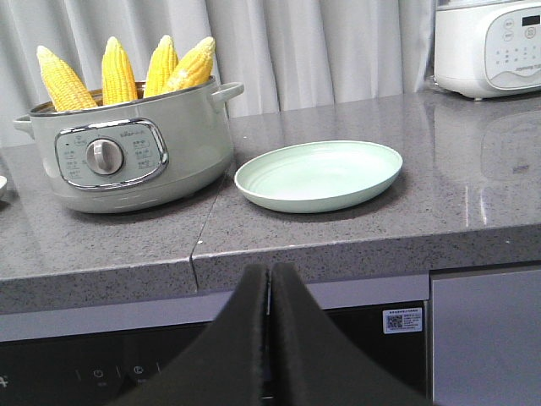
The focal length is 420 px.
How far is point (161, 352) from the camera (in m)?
0.47
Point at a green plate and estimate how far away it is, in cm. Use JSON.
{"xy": [320, 174], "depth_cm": 53.5}
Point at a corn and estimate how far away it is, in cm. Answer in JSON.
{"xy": [118, 70], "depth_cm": 62.1}
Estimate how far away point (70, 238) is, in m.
0.48
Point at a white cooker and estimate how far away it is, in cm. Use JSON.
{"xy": [489, 47], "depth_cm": 71.9}
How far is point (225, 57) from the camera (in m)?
0.96
